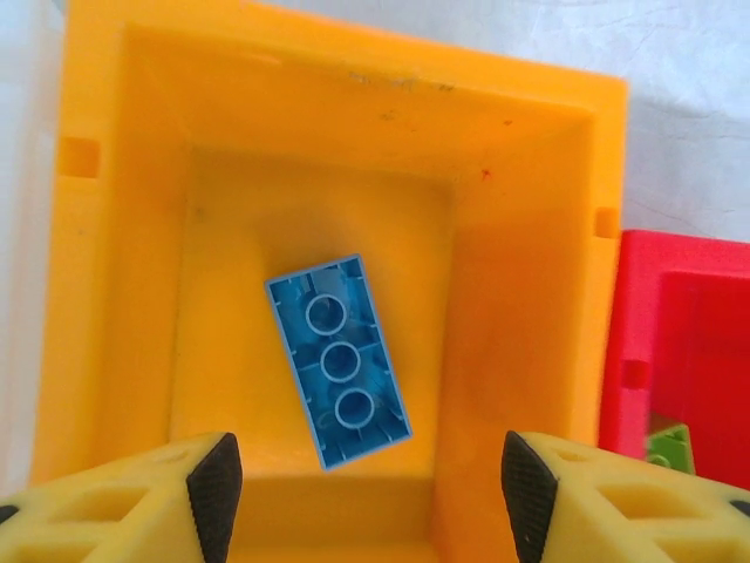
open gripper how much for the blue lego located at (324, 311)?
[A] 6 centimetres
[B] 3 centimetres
[B] 3 centimetres
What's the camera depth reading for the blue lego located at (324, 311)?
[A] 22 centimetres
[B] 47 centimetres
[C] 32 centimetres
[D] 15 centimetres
[D] 15 centimetres
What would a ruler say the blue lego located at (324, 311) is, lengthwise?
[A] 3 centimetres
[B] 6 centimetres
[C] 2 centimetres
[B] 6 centimetres
